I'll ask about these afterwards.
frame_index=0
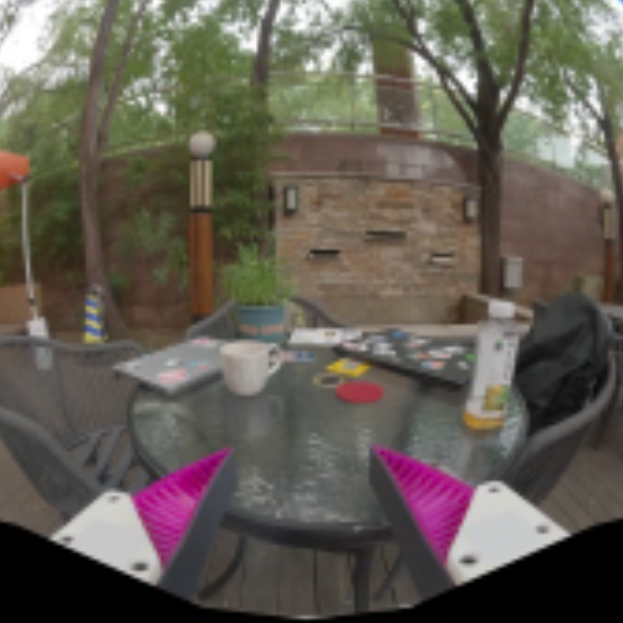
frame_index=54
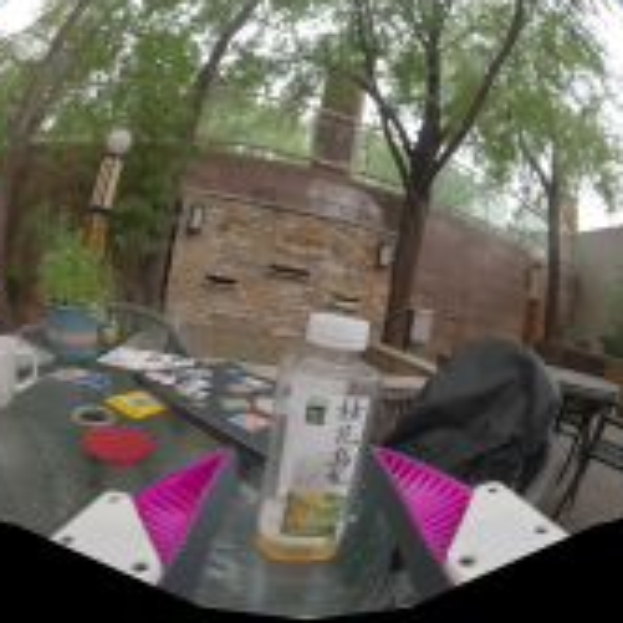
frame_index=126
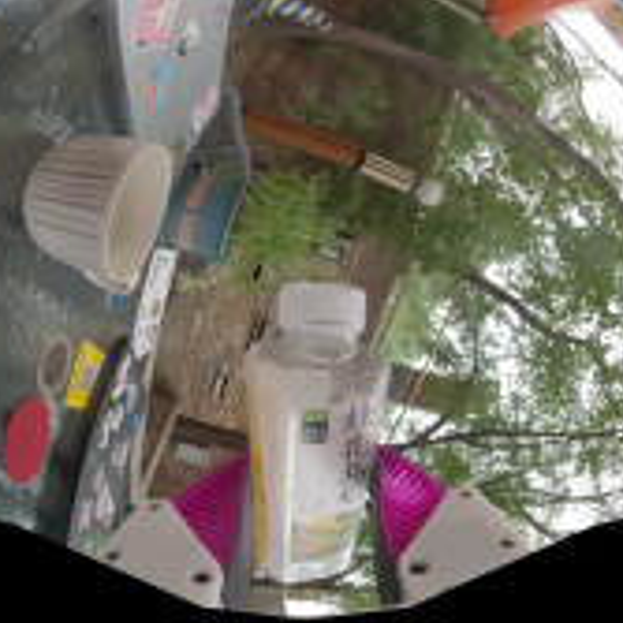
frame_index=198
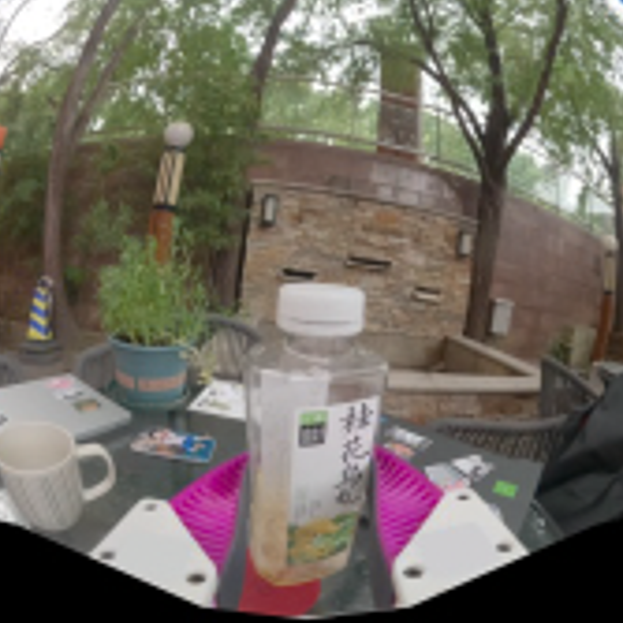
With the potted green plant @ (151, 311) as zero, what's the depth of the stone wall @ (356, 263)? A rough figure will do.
Looks like 2.9 meters.

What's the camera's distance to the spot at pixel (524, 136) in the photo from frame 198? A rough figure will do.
Depth: 2.6 meters.

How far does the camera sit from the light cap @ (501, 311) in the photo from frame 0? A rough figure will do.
I'd estimate 0.4 meters.

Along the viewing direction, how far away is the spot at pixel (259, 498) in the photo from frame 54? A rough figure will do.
Maybe 0.3 meters.

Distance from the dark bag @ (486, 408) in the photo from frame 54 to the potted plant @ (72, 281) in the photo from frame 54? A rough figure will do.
Roughly 0.8 meters.

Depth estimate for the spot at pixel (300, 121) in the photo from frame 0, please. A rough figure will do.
3.3 meters from the camera.

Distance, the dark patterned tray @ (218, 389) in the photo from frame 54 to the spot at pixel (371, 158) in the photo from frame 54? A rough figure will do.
It comes to 4.0 meters.

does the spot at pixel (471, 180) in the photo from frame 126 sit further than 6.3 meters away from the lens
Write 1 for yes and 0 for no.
0

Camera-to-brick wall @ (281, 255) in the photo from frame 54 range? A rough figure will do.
Its depth is about 3.5 meters.

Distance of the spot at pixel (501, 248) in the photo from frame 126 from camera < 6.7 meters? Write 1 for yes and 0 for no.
1

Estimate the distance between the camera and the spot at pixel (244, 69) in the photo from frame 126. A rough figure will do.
The spot at pixel (244, 69) in the photo from frame 126 sits about 2.5 meters away.

